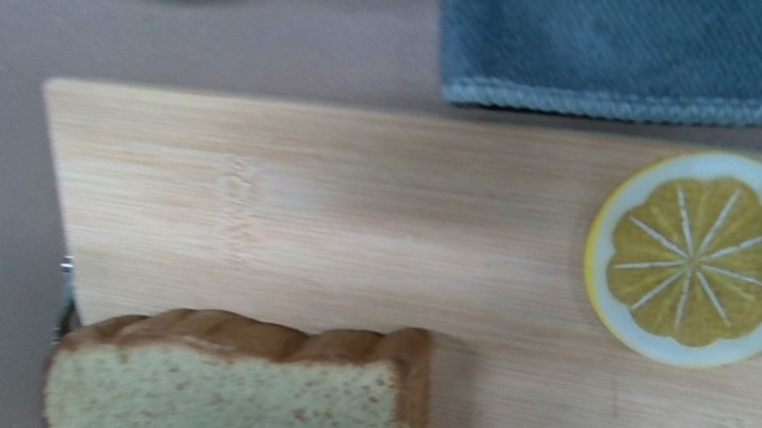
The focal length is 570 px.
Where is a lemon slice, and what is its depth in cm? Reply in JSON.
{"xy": [705, 259], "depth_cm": 15.0}
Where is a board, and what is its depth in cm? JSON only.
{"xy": [299, 215], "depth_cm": 17.7}
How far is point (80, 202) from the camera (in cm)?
19.5
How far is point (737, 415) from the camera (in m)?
0.165
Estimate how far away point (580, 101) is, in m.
0.151
